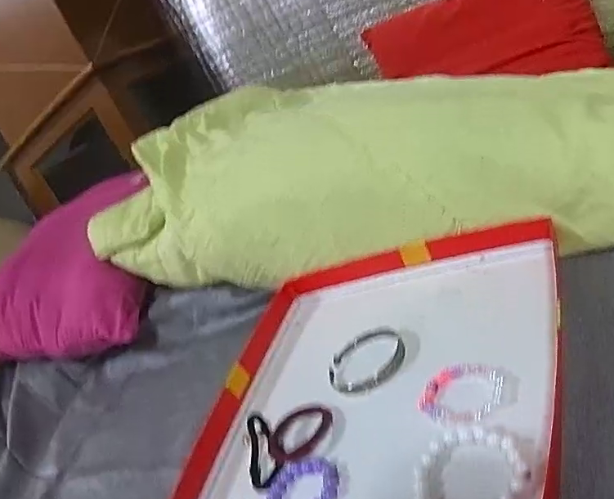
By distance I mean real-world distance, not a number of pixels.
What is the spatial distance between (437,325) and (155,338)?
1.479 ft

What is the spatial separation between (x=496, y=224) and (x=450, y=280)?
0.204 ft

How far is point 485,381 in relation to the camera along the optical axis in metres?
0.293

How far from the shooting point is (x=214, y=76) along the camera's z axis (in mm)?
1100

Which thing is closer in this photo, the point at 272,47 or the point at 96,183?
the point at 272,47

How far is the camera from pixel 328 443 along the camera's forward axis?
1.057ft

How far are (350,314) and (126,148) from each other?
0.767 m

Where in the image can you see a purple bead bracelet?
(303, 480)

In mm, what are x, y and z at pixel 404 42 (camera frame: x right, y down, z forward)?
(162, -398, 885)

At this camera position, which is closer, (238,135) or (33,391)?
(238,135)

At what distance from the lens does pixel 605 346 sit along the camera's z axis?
27.1cm

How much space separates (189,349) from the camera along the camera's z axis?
0.606 meters

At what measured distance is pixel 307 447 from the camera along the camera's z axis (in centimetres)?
31.5

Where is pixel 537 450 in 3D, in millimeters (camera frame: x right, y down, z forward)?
(121, 102, 229)

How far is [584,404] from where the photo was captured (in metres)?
0.242

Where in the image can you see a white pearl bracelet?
[473, 476]

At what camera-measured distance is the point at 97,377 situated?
2.316 feet

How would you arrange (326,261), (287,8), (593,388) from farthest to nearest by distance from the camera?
(287,8) → (326,261) → (593,388)

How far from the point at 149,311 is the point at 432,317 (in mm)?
455
